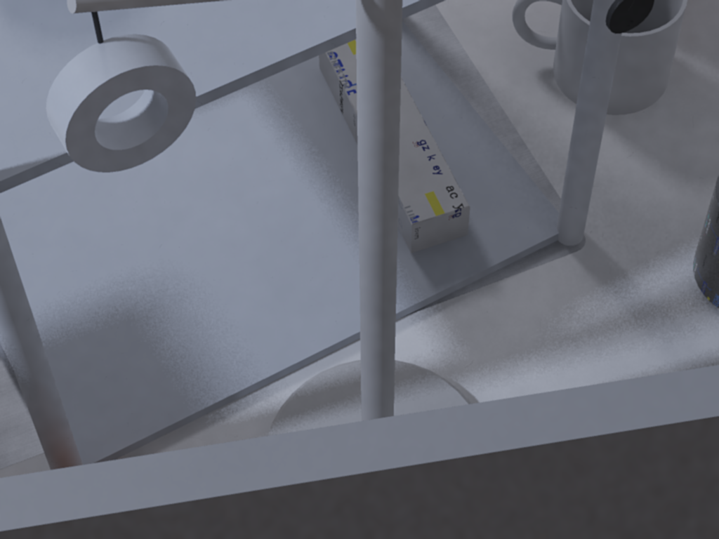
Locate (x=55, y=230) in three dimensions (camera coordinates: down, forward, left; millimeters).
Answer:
(-28, 1139, 222)

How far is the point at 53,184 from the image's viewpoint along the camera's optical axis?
116.3cm

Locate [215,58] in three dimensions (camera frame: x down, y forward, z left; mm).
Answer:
(-112, 825, 76)

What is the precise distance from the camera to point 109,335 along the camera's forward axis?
1.087m

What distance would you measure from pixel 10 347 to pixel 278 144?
36.3cm

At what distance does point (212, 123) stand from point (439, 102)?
0.576 feet

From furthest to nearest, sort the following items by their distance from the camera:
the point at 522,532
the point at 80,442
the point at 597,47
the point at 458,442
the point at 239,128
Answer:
the point at 239,128, the point at 80,442, the point at 597,47, the point at 522,532, the point at 458,442

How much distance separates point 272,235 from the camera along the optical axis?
3.724 feet

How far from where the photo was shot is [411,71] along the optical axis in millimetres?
1224

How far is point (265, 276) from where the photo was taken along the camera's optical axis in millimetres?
1115

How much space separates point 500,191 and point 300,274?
16.4 cm

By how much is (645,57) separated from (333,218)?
0.857ft

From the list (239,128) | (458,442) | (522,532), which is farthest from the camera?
(239,128)

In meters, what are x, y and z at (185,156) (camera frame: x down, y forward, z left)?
(-0.085, 1.177, 0.132)

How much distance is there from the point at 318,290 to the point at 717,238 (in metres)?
0.279

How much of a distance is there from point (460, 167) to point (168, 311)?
0.246m

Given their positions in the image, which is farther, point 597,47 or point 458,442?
point 597,47

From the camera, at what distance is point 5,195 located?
3.798 feet

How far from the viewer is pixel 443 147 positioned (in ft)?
3.872

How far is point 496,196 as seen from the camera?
1154 mm

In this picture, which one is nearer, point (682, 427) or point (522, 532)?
point (682, 427)

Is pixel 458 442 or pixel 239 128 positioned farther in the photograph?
pixel 239 128

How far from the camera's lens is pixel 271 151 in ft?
3.869
